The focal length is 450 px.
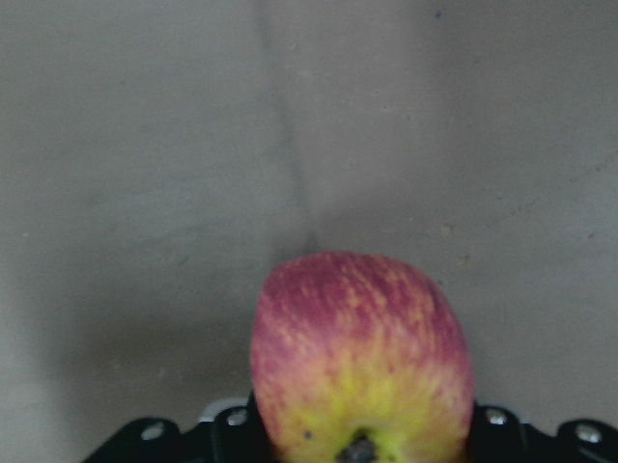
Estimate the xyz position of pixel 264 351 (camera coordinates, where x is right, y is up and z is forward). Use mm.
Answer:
(-13, -30, 114)

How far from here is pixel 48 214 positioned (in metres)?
0.166

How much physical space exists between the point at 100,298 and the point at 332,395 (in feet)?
0.364

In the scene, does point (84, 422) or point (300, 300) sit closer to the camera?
point (300, 300)

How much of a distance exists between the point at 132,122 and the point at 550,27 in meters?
0.153

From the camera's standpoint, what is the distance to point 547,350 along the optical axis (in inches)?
7.06

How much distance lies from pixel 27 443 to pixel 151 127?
5.39 inches

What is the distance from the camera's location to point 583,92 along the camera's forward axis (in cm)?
16.3

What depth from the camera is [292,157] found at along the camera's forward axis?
0.164 m

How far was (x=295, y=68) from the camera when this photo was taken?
15.9 centimetres

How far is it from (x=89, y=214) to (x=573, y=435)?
0.165m

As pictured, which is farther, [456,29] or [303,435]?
[456,29]

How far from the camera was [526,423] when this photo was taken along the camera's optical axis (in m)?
0.111

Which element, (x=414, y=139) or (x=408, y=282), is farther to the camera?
(x=414, y=139)

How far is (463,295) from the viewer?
6.87 inches

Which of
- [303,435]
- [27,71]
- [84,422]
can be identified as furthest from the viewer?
[84,422]

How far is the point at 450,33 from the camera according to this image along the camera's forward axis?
0.159 m

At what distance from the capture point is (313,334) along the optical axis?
0.353 ft

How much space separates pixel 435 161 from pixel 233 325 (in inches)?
3.87

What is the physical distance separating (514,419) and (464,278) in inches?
2.68

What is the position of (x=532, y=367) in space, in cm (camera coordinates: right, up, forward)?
(8.6, -5.5, 18.0)

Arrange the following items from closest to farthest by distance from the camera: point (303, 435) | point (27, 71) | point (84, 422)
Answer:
point (303, 435) < point (27, 71) < point (84, 422)

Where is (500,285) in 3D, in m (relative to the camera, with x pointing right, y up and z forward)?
(0.071, -0.021, 0.174)
